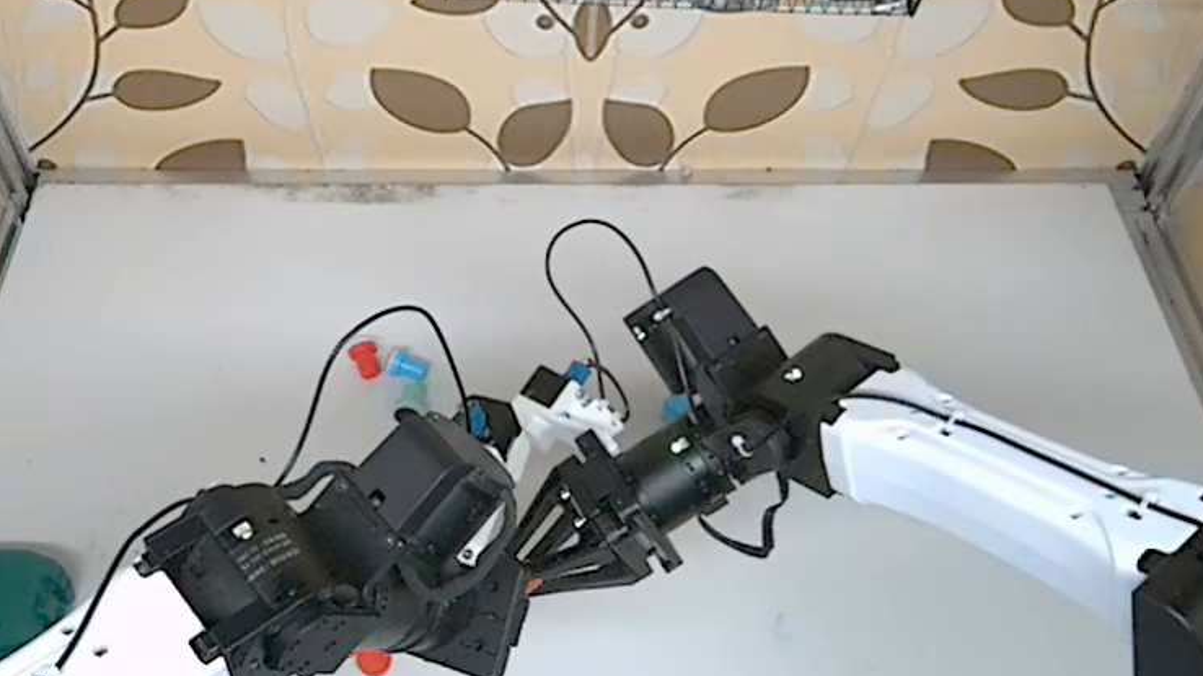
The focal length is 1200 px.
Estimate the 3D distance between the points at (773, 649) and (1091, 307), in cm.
53.8
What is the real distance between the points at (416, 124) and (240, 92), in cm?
17.6
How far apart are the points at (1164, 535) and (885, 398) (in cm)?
15.1
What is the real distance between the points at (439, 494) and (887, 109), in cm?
80.7
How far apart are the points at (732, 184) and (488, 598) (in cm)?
68.7
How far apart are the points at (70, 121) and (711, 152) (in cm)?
65.4
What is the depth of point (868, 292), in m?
1.19
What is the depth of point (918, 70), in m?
1.17
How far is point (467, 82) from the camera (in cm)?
117.1
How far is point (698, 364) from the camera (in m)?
0.71
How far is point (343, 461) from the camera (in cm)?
56.7
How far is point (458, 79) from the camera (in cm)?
117.3
